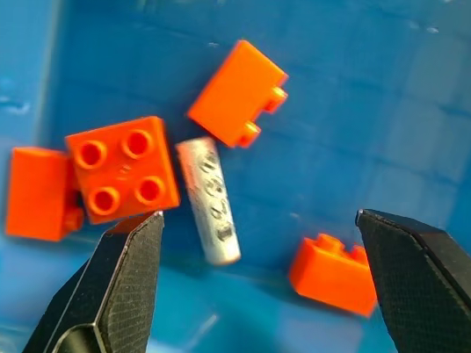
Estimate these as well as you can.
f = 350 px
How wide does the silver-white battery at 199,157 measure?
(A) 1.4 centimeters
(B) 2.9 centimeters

(A)

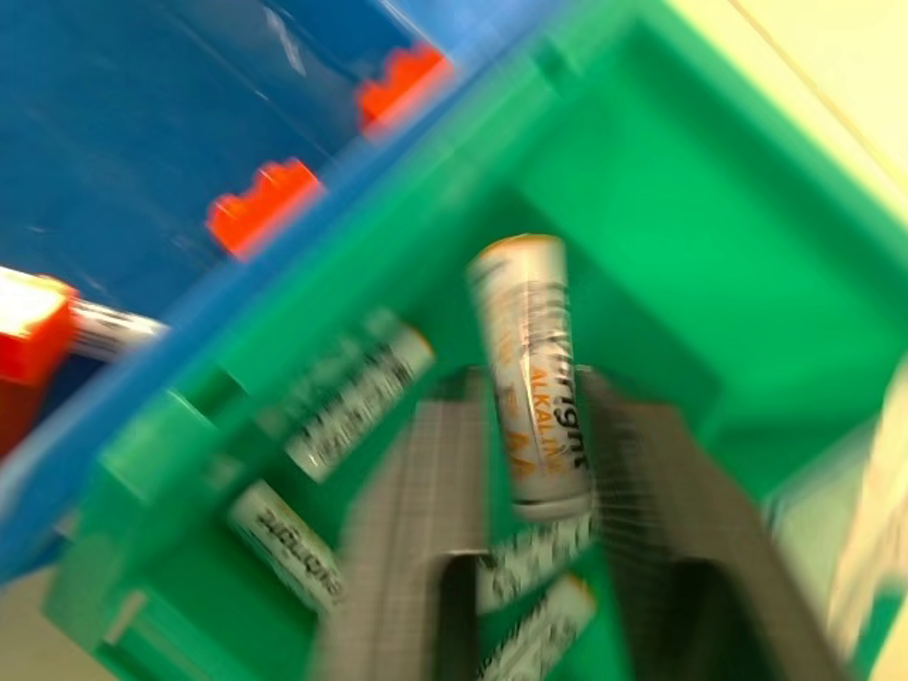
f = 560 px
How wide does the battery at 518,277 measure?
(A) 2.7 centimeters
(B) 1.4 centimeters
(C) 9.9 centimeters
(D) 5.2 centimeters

(B)

